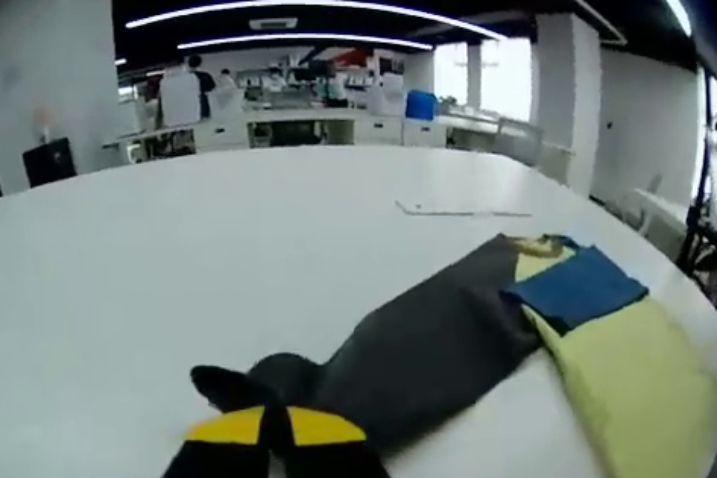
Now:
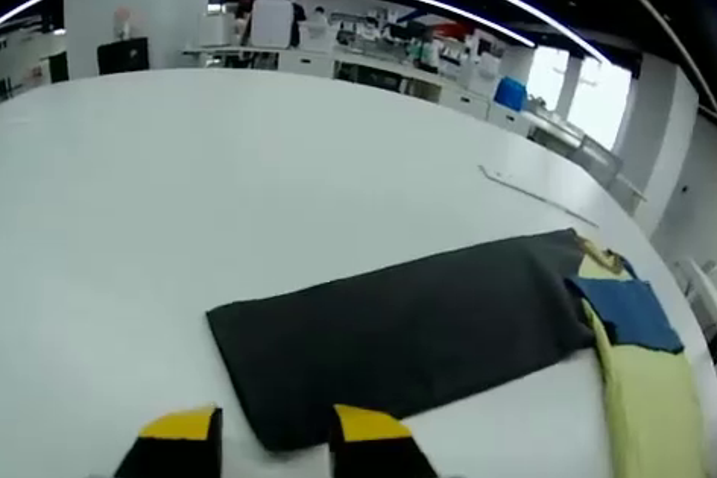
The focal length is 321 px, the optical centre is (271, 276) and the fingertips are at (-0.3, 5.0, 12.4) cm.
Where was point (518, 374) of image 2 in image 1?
[474, 399]
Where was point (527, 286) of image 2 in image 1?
[463, 315]
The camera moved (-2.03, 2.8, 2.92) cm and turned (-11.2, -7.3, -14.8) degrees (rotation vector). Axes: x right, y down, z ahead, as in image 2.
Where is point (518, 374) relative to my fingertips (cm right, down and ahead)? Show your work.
In image 1: (474, 399)
Lens distortion: too large to triangulate
Estimated depth ≈ 15.2 cm
Right of the camera ≈ 15.8 cm
Down from the camera ≈ 6.2 cm
Offset = (right, down, depth) − fingertips = (15.8, 6.2, 15.2) − (-0.3, 5.0, 12.4) = (16.1, 1.2, 2.8) cm
Would the fingertips close on that exact spot? no
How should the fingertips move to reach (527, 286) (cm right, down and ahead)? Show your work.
In image 1: (463, 315)
Lens distortion: too large to triangulate
Estimated depth ≈ 21.0 cm
Right of the camera ≈ 22.0 cm
Down from the camera ≈ 0.9 cm
Offset = (right, down, depth) − fingertips = (22.0, 0.9, 21.0) − (-0.3, 5.0, 12.4) = (22.3, -4.1, 8.6) cm
Would the fingertips close on that exact spot? no
